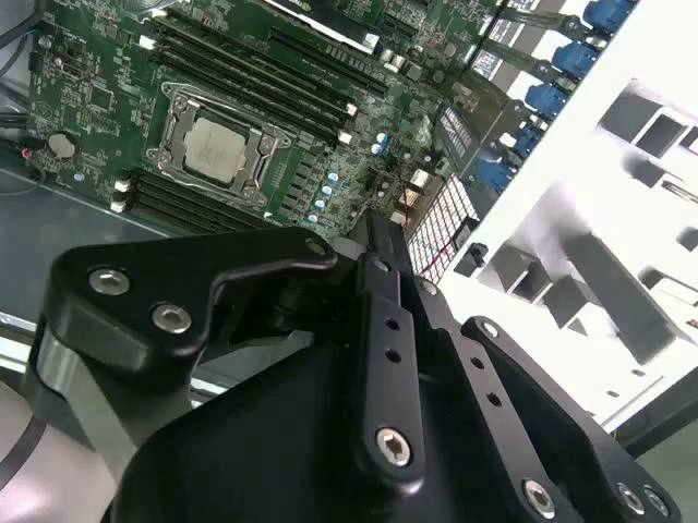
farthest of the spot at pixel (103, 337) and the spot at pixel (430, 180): The spot at pixel (430, 180)
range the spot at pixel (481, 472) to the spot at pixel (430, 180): 11 inches
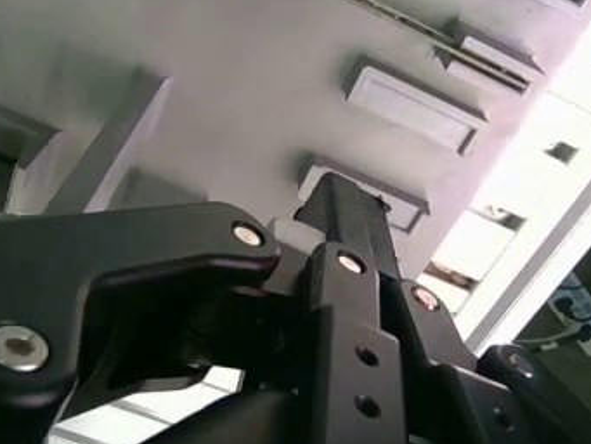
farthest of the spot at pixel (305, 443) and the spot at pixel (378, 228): The spot at pixel (378, 228)
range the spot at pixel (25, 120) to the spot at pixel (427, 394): 10 inches
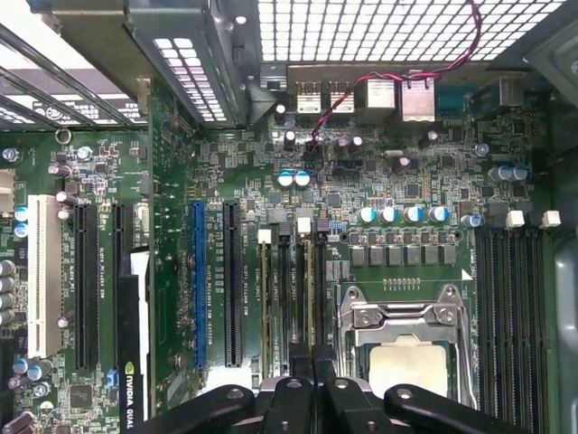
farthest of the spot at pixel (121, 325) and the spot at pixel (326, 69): The spot at pixel (326, 69)
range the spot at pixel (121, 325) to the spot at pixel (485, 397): 8 inches
